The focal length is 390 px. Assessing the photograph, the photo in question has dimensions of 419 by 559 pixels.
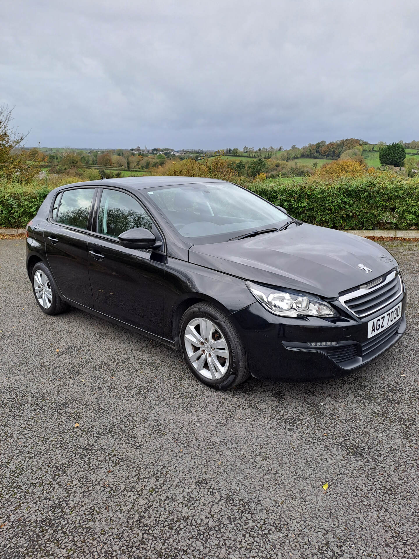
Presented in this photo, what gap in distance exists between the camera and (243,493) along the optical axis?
2.14 metres

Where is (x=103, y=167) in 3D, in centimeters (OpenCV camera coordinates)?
(-403, -425, 1494)

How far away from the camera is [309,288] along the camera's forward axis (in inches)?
107

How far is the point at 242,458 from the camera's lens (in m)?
2.41

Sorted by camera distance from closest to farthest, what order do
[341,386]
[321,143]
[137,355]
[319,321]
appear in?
1. [319,321]
2. [341,386]
3. [137,355]
4. [321,143]

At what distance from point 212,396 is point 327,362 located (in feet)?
3.10

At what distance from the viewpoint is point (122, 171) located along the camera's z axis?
13.0 metres

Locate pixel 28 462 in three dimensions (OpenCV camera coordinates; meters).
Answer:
(-1.13, 1.14, 2.45)

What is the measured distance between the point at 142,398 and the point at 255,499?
50.8 inches

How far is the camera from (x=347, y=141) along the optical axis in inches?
1897

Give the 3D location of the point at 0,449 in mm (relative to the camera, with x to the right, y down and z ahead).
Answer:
(-1375, 1117, 2580)

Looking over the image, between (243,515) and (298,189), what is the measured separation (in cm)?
873

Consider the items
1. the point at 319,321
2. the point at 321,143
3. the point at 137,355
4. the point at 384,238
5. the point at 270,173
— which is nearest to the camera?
the point at 319,321

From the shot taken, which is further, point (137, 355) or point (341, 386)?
point (137, 355)

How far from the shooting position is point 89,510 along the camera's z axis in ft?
6.79

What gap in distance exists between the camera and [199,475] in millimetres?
2291

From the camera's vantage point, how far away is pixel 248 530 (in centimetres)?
191

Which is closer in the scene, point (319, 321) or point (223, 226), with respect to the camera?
point (319, 321)

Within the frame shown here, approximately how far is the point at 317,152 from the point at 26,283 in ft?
129

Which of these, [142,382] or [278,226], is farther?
[278,226]

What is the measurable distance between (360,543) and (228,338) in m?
1.45

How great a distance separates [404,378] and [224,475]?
1776 mm

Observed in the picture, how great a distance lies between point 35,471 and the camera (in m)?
2.38
